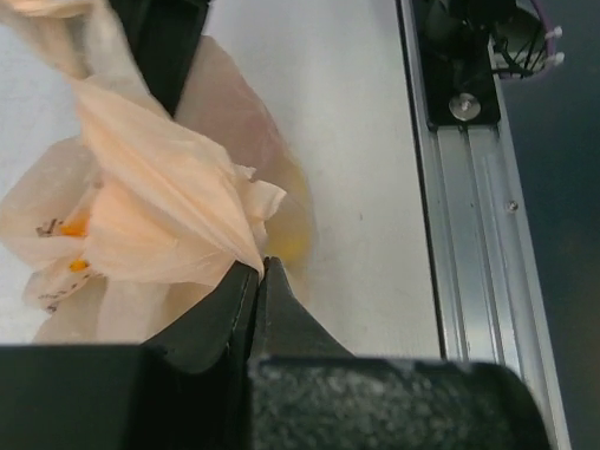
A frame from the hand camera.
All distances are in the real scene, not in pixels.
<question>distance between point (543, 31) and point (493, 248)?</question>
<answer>0.247 metres or so.</answer>
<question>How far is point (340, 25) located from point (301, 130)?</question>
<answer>I get 0.133 metres.</answer>
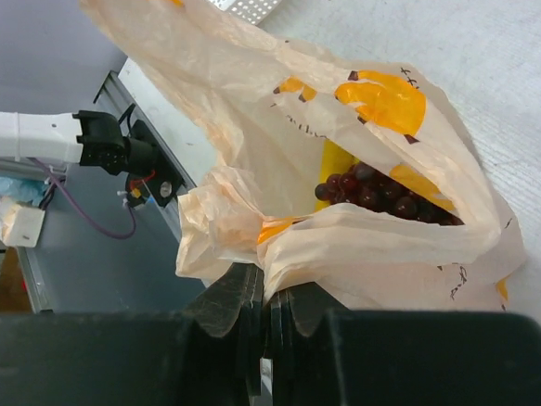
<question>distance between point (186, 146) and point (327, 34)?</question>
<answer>0.296 metres or so.</answer>
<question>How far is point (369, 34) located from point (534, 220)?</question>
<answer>I get 0.287 metres.</answer>
